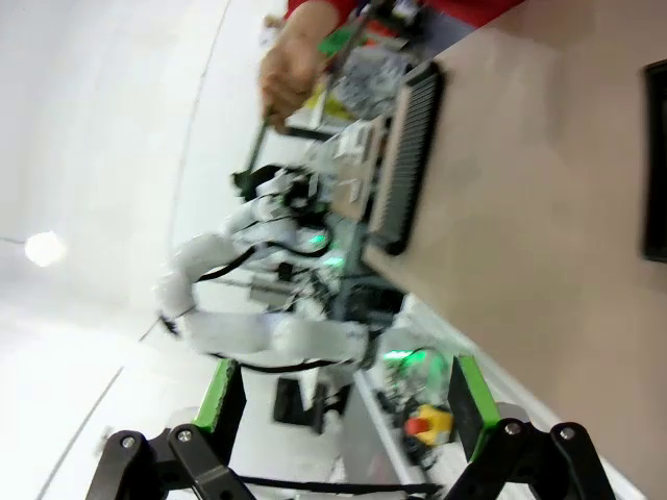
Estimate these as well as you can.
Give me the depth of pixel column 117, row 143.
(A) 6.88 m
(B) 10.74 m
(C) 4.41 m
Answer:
C
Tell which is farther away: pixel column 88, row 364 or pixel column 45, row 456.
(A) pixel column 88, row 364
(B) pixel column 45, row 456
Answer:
A
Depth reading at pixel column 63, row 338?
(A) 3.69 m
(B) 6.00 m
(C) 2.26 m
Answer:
A
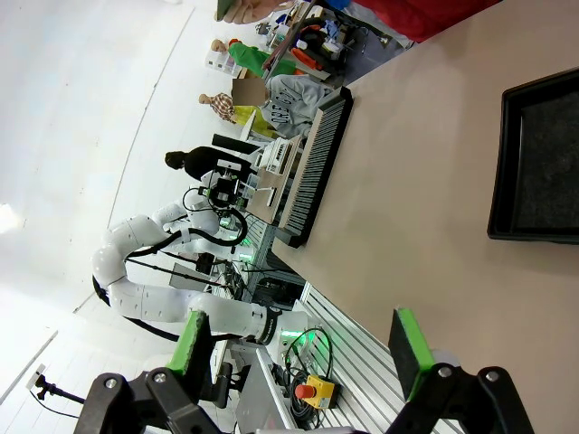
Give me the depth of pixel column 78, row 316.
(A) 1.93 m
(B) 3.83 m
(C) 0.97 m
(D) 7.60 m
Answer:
B
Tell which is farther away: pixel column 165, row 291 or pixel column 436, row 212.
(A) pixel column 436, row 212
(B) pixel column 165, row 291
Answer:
B
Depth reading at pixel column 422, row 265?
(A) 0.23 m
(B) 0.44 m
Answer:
B
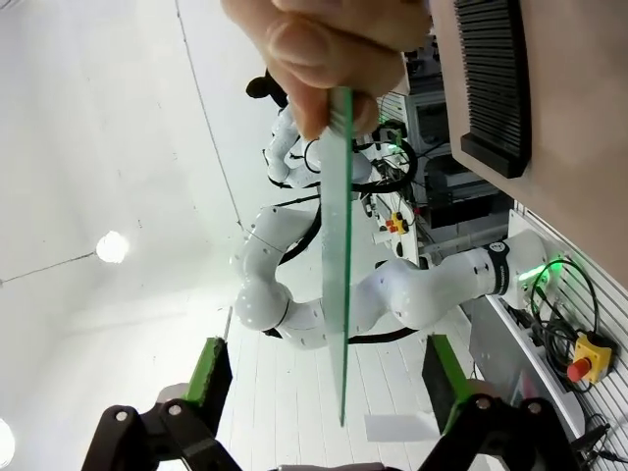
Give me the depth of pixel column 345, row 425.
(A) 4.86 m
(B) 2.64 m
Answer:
B
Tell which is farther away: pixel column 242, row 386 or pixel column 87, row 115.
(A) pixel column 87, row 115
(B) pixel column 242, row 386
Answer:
A
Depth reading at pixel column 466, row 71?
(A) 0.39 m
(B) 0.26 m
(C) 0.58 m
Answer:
C
